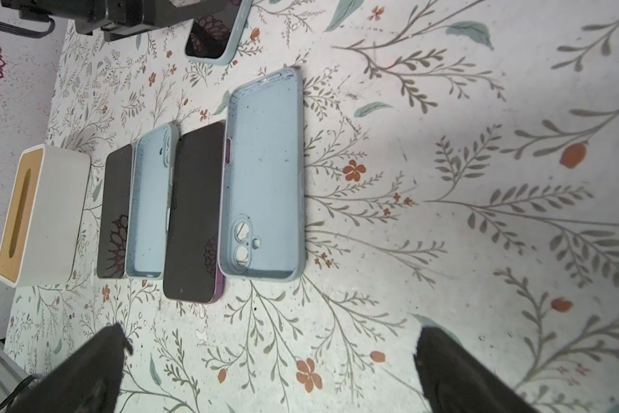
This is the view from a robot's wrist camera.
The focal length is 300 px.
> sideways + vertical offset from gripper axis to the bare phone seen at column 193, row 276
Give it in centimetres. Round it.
Left 7 centimetres, down 10 centimetres.
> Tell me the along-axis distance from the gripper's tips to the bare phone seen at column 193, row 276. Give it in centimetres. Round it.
Approximately 13 centimetres.
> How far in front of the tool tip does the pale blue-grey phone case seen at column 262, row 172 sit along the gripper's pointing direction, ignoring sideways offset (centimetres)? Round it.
Approximately 15 centimetres.
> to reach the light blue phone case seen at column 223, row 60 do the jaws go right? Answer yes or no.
No.
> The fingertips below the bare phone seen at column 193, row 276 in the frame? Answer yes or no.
Yes.
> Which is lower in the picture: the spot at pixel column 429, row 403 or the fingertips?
The spot at pixel column 429, row 403.
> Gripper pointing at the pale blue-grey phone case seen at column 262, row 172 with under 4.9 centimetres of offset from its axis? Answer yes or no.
Yes.
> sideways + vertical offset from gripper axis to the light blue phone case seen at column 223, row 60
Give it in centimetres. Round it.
Left 5 centimetres, up 5 centimetres.
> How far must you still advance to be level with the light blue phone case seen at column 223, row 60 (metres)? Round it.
Approximately 0.25 metres.
